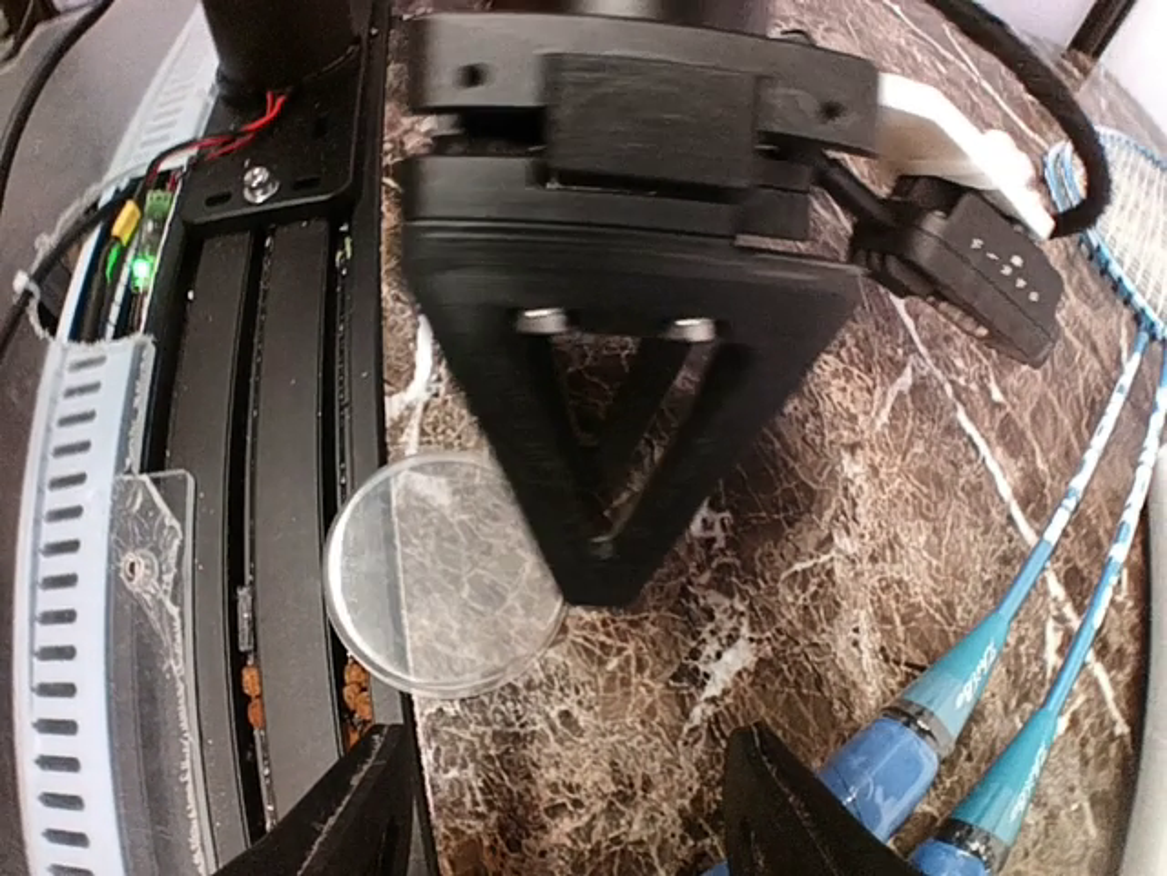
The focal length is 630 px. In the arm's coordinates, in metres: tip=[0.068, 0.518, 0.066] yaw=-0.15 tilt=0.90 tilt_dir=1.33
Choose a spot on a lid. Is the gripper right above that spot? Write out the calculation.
Lid: pixel (444, 597)
Where the gripper would land: (544, 745)
Error right in the picture ≈ -0.027 m
Error up in the picture ≈ 0.036 m
Picture right, in the arm's axes = (cos(yaw), sin(yaw)) = (cos(-0.15), sin(-0.15)) = (0.989, -0.149)
Picture up, in the arm's axes = (-sin(yaw), cos(yaw)) = (0.149, 0.989)
Move = error right × picture right + error up × picture up = -0.027 × (0.989, -0.149) + 0.036 × (0.149, 0.989) = (-0.021, 0.040) m
New position = tip + move = (0.068, 0.518) + (-0.021, 0.040) = (0.047, 0.558) m
Length of the move = √((-0.021)² + 0.040²) = 0.045 m
Lined up (within 0.02 m)? 0.045 ≥ 0.02, so no
